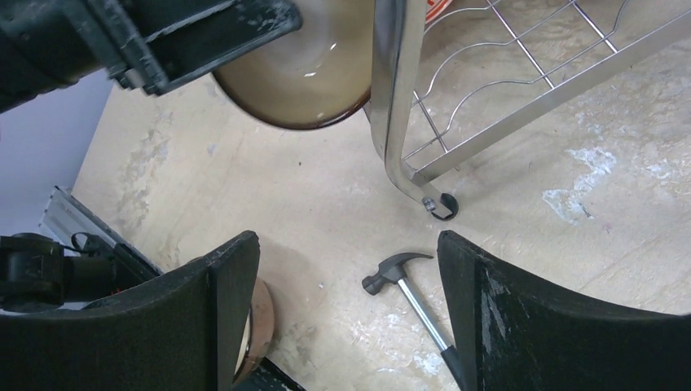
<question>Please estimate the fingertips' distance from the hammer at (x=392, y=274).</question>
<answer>roughly 16.6 cm</answer>
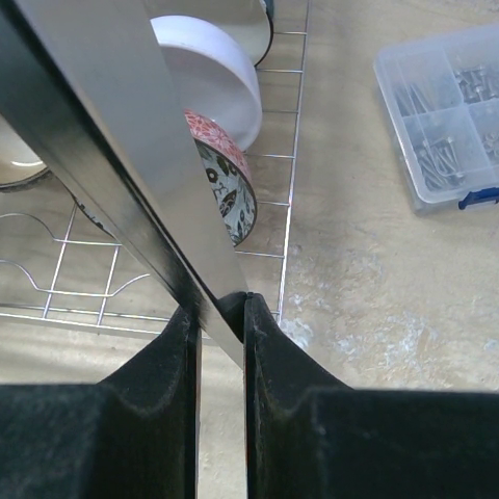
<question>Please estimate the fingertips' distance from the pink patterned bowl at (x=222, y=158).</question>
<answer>roughly 14.2 cm</answer>
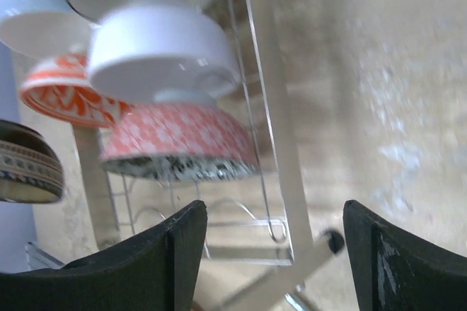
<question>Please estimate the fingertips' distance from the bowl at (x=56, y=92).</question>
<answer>roughly 25.8 cm</answer>
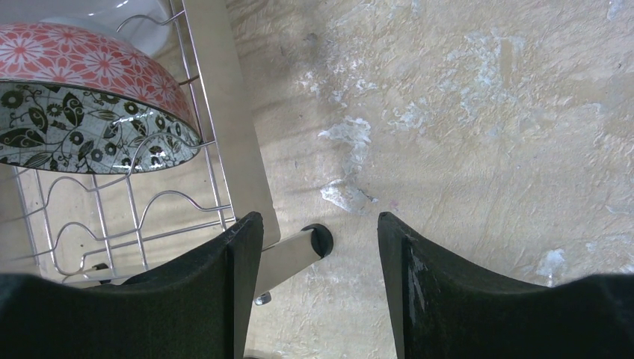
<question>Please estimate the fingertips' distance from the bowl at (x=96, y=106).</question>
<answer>roughly 16.7 cm</answer>
